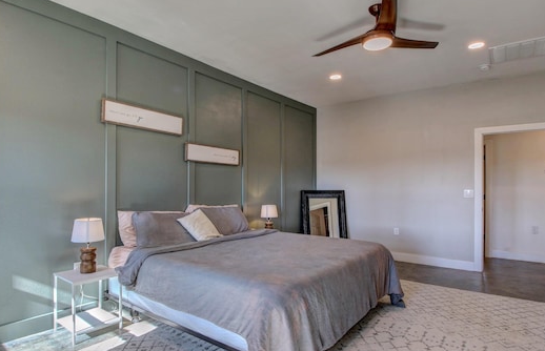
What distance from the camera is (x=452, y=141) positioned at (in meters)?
5.00

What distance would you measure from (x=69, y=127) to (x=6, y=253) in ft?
3.83

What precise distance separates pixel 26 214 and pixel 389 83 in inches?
190

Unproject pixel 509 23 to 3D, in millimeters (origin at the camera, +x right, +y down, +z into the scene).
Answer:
(2257, -1443, 3177)

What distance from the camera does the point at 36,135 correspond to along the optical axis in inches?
101

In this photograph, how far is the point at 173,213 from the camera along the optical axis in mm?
3200

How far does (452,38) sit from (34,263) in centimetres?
455

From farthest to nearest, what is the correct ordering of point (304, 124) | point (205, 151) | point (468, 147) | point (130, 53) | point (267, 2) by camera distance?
1. point (304, 124)
2. point (468, 147)
3. point (205, 151)
4. point (130, 53)
5. point (267, 2)

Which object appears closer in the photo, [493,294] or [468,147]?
[493,294]

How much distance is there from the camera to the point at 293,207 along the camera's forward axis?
5748mm

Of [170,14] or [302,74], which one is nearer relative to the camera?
[170,14]

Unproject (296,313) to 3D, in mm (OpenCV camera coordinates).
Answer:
(133, 791, 1759)

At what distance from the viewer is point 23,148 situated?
98.0 inches

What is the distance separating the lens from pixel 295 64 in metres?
4.17

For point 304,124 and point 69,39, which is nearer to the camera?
point 69,39

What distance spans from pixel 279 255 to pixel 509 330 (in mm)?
2037

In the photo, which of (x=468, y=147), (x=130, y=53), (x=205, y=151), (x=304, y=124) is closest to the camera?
(x=130, y=53)

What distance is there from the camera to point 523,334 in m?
2.59

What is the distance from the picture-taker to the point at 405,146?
17.7 feet

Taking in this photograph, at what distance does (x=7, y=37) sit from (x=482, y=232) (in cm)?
599

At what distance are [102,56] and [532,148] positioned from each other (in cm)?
653

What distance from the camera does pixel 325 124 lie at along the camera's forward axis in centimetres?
628

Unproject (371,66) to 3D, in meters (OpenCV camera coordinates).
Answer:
(1.29, -1.41, 4.22)
